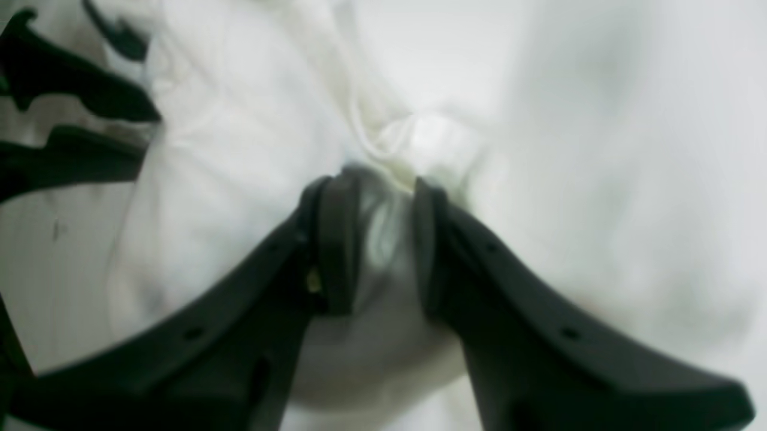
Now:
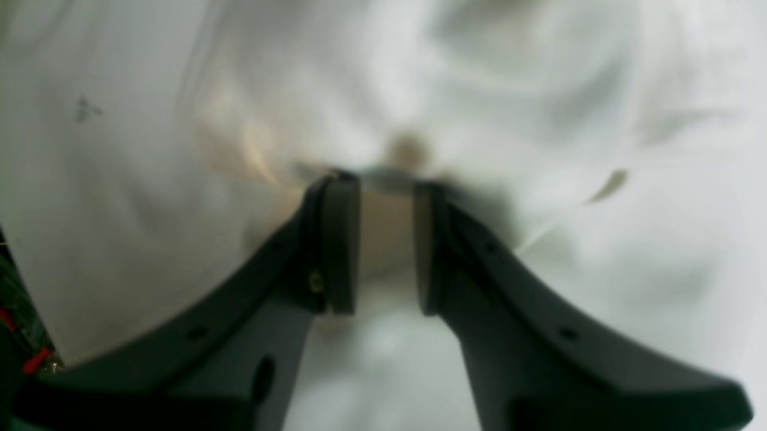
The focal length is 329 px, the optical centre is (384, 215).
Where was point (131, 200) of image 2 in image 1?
[82, 290]
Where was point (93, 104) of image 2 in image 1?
[58, 229]
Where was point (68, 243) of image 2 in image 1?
[47, 336]
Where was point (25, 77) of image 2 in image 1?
[20, 224]
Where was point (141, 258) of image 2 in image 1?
[90, 332]
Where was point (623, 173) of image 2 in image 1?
[366, 167]
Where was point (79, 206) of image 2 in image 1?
[52, 305]
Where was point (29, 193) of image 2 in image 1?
[23, 305]
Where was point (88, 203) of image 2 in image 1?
[57, 301]
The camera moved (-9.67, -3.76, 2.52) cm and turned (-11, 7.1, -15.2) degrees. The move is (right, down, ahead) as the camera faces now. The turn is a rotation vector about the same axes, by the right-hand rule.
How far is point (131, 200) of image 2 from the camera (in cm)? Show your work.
Same point in image 1: (82, 290)
Lens distortion: small
Corrected for the turn = (82, 290) rotated by (11, -7.1, 15.2) degrees = (-4, 134)
Shift in x = -4 − 131 = -135 px
Pixels from centre = -4 − 384 = -388 px
Depth = (focal length × move right − pixels from centre × move ahead) / shift = (329 × (-9.67) − (-388) × 2.52) / (-135) = (-3181.43 − (-977.76)) / (-135) = -2203.67 / (-135) = 16.3 cm
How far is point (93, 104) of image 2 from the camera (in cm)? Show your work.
Same point in image 1: (58, 229)
Lens distortion: small
Corrected for the turn = (58, 229) rotated by (11, -7.1, 15.2) degrees = (-32, 54)
Shift in x = -32 − 93 = -125 px
Pixels from centre = -32 − 384 = -416 px
Depth = (focal length × move right − pixels from centre × move ahead) / shift = (329 × (-9.67) − (-416) × 2.52) / (-125) = (-3181.43 − (-1048.32)) / (-125) = -2133.11 / (-125) = 17.1 cm
